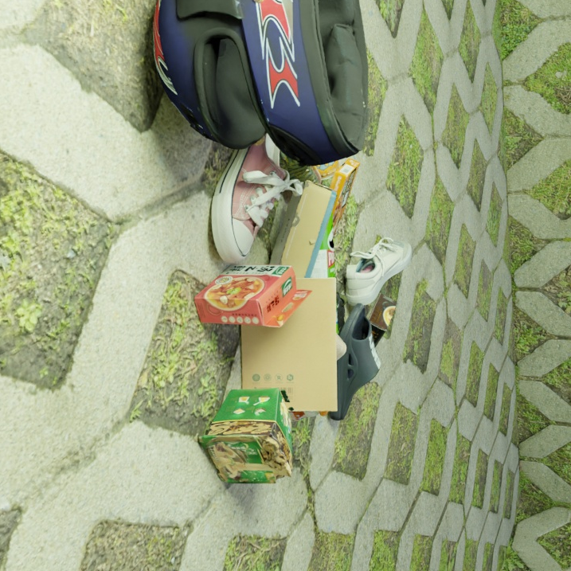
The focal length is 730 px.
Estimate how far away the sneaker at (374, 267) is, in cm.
153.5
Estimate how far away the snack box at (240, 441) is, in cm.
107.5
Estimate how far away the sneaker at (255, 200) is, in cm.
107.1
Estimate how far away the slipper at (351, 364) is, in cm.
138.2
